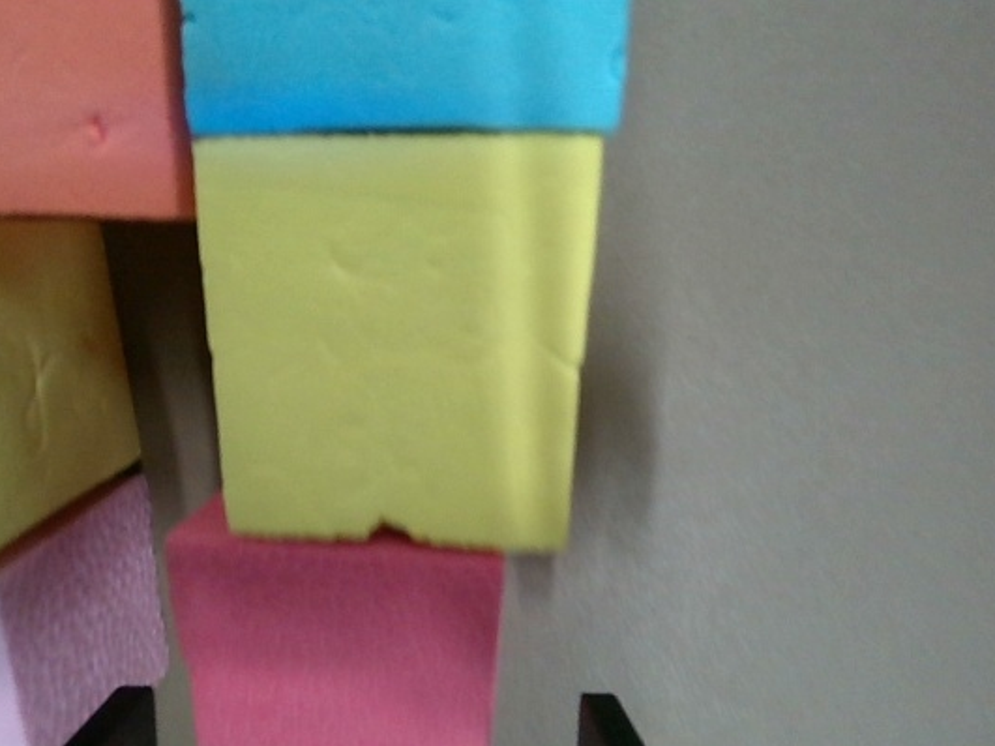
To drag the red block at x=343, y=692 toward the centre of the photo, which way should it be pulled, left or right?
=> right
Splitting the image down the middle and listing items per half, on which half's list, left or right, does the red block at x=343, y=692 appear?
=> left
